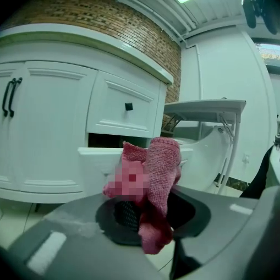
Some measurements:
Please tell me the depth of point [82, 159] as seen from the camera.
Around 80 millimeters

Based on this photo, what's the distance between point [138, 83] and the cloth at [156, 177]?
Around 383 millimeters

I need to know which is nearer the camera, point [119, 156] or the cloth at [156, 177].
The cloth at [156, 177]

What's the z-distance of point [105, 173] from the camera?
Around 97 millimeters

